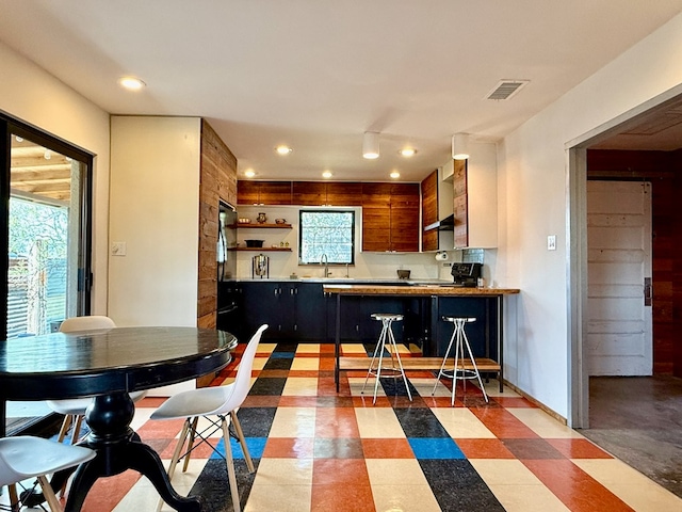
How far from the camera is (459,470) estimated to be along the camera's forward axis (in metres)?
2.28

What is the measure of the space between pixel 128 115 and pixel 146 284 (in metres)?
1.45

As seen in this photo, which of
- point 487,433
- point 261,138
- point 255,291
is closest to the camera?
point 487,433

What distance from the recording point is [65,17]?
2158 millimetres

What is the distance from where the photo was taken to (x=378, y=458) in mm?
2426

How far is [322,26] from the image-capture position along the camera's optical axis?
2.20 m

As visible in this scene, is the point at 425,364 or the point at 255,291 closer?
the point at 425,364

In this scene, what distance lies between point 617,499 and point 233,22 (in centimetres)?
303

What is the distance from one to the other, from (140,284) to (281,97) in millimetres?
1945

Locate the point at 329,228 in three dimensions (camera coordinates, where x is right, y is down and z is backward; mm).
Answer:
(-176, -428, -6637)

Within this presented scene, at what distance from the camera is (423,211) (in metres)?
6.18

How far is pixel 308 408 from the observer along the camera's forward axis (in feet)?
10.7

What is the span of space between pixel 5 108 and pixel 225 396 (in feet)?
6.89

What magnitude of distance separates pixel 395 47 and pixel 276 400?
2723mm

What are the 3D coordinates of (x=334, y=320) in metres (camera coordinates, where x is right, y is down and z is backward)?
(-0.10, 0.91, -5.94)

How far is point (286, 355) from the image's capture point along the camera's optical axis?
5.18m

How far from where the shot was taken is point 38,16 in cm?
215

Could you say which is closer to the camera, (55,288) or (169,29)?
(169,29)

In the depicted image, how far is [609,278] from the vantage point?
4379mm

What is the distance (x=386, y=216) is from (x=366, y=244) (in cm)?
53

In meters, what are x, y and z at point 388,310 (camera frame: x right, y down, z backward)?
(0.65, 0.75, -5.78)

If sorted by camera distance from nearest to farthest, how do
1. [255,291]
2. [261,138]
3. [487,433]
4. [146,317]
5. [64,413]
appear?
[64,413] → [487,433] → [146,317] → [261,138] → [255,291]

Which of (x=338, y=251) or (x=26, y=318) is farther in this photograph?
(x=338, y=251)
